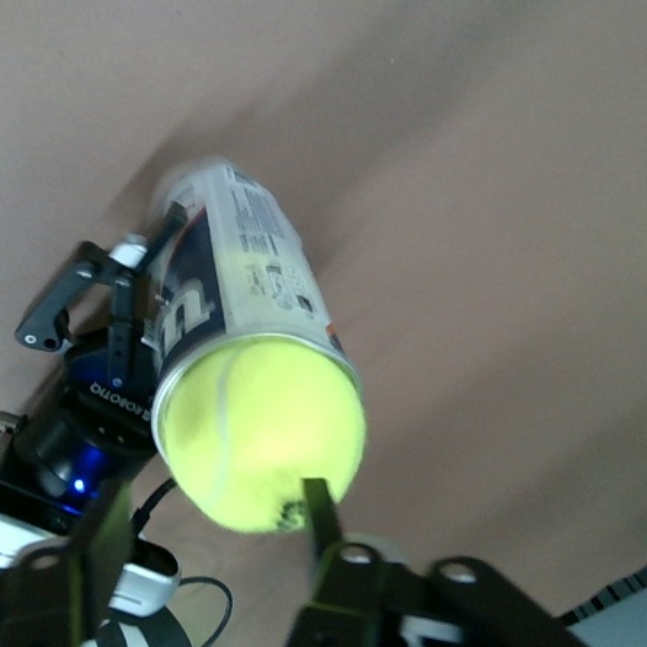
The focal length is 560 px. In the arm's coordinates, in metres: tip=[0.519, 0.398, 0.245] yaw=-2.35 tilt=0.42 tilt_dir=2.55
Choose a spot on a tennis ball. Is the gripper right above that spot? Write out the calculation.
Tennis ball: at (260, 438)
Going straight down, the gripper lands at: (212, 466)
Gap right in the image ≈ 0.015 m
Gap up in the image ≈ 0.009 m
Image right, in the arm's axes = (cos(yaw), sin(yaw)) = (cos(-2.35), sin(-2.35)) = (-0.703, -0.711)
Image up, in the arm's axes = (-sin(yaw), cos(yaw)) = (0.711, -0.703)
Move = gap right × image right + gap up × image up = 0.015 × (-0.703, -0.711) + 0.009 × (0.711, -0.703) = (-0.004, -0.017) m
Target = tip + move = (0.519, 0.398) + (-0.004, -0.017) = (0.515, 0.381) m
Distance to move = √((-0.004)² + (-0.017)²) = 0.017 m
Lined up (within 0.02 m)? 0.017 < 0.02, so yes
